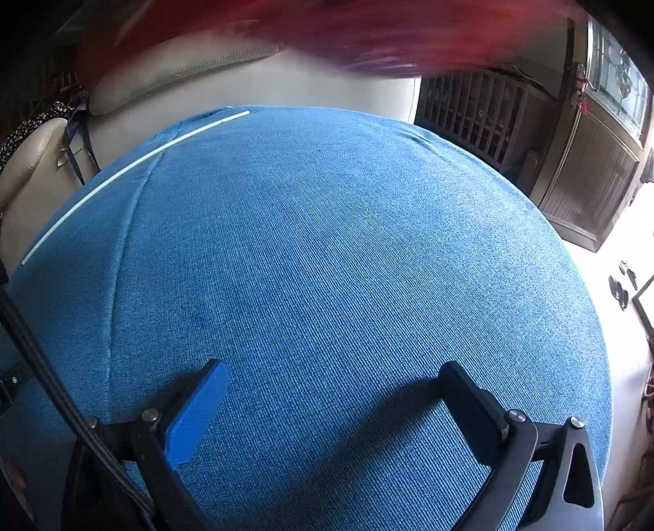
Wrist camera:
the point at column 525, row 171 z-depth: 1.126 meters.
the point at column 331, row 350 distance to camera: 0.124 meters.
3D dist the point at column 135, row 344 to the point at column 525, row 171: 1.880 meters.
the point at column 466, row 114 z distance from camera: 1.298 meters.
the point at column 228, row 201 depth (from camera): 0.204 meters.
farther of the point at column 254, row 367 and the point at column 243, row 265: The point at column 243, row 265.
